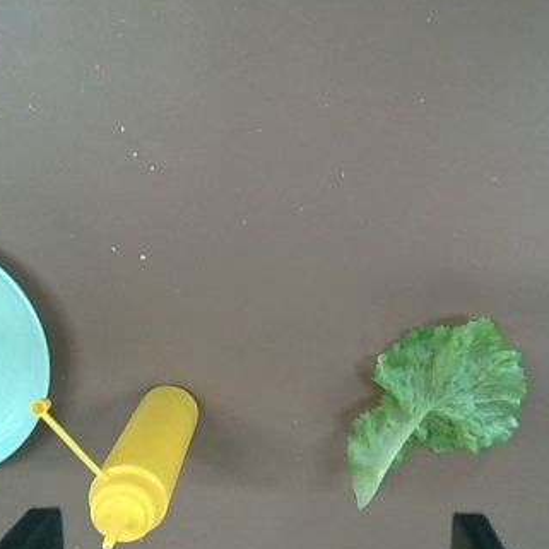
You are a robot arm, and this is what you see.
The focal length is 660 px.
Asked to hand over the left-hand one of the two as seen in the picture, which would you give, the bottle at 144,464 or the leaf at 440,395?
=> The bottle
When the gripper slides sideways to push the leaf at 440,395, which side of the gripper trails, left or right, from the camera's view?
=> Left
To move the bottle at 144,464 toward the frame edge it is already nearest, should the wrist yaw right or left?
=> Right
